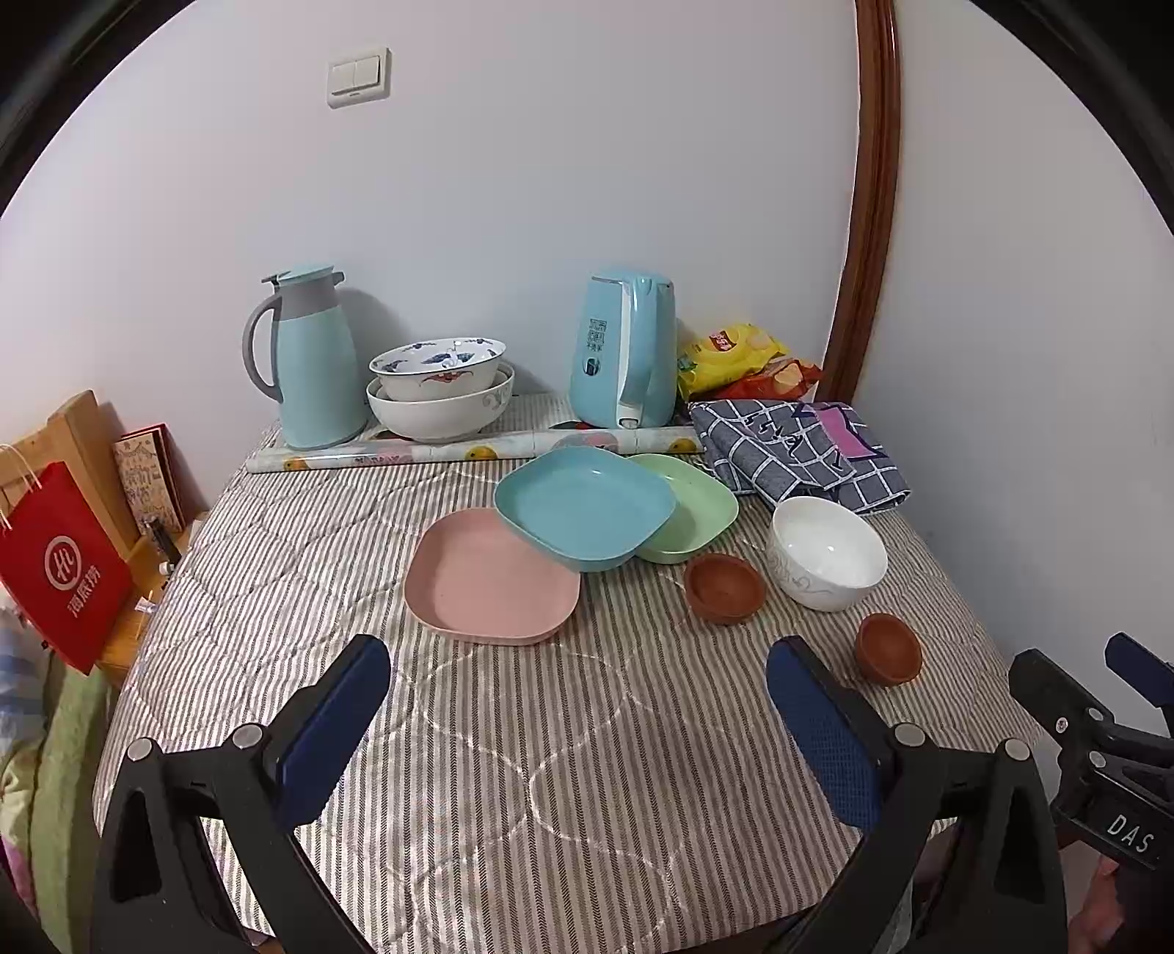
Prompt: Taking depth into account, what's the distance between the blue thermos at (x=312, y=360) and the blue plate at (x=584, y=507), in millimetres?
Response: Approximately 392 mm.

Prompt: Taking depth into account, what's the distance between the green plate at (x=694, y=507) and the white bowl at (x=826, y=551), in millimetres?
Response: Approximately 149 mm.

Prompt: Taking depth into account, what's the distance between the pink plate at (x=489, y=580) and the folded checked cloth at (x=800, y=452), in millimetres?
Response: Approximately 402 mm.

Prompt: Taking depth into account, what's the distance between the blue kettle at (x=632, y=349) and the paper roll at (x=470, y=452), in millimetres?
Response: Approximately 219 mm.

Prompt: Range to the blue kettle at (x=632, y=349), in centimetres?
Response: Maybe 47 cm.

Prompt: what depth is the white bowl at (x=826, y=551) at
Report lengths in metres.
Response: Roughly 0.40 m from the viewpoint.

